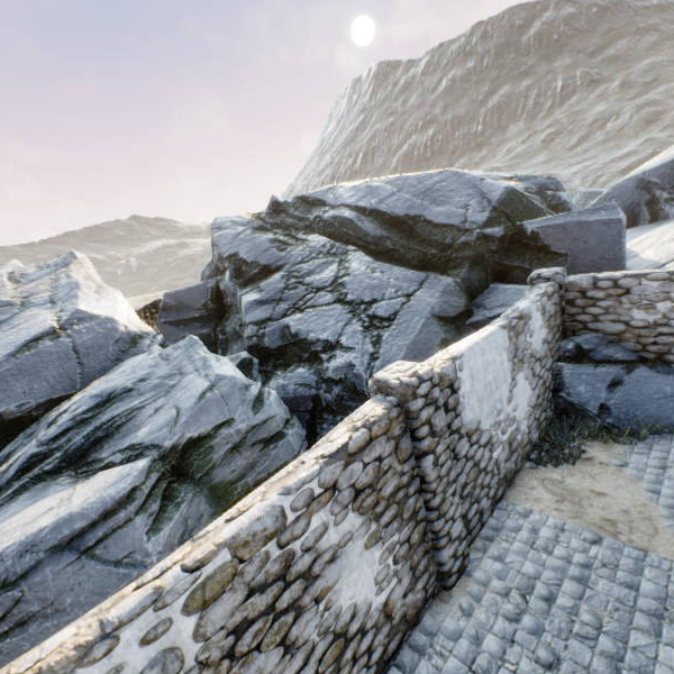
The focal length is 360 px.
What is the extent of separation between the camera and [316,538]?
358cm

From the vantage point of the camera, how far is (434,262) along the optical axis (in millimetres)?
11498

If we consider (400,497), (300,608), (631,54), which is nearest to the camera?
(300,608)

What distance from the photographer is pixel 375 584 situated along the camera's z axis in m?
4.22

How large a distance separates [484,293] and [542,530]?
680cm

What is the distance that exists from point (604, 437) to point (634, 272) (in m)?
3.49

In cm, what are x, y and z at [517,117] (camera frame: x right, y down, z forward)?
(3215, -3919, 6378)

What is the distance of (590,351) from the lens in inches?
321

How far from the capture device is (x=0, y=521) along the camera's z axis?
19.6 ft

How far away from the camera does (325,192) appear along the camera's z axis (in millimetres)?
14350

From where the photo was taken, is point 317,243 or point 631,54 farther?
point 631,54

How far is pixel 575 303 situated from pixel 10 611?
1123 cm

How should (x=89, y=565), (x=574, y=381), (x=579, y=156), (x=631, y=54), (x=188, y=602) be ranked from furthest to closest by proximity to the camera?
(x=631, y=54) > (x=579, y=156) > (x=574, y=381) > (x=89, y=565) > (x=188, y=602)

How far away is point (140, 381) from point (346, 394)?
477cm

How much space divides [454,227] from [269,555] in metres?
10.4

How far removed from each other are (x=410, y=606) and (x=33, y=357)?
10.3 m

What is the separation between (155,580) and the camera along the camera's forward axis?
2732 millimetres

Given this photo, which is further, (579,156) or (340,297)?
(579,156)

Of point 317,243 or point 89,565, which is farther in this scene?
point 317,243

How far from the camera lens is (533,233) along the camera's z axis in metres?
10.3

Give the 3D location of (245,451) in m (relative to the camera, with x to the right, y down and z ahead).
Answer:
(-1.87, 2.32, 7.35)

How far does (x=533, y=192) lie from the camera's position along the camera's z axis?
13.1 metres

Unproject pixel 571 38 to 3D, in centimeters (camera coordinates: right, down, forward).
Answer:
(4282, -5456, 6529)
